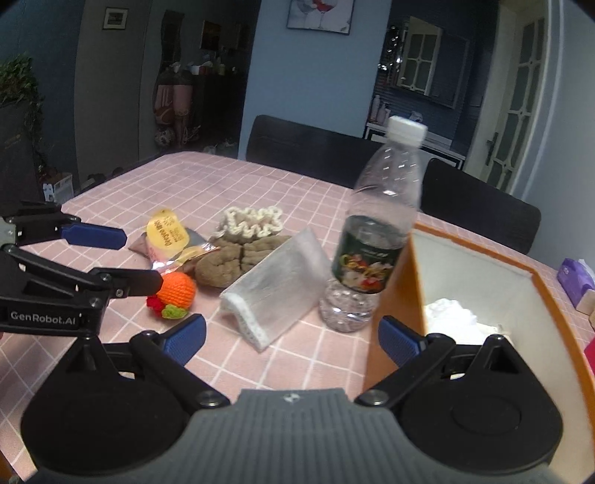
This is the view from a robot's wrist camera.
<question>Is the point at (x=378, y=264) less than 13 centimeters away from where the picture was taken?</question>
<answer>nope</answer>
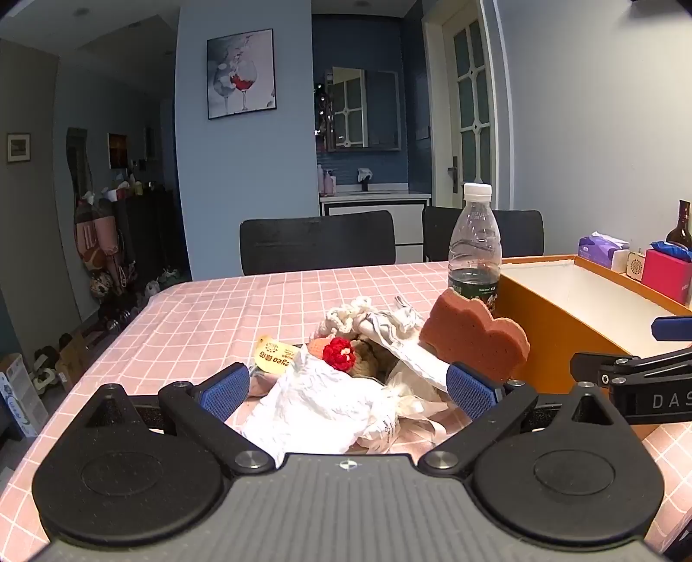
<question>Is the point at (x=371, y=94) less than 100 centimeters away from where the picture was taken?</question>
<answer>nope</answer>
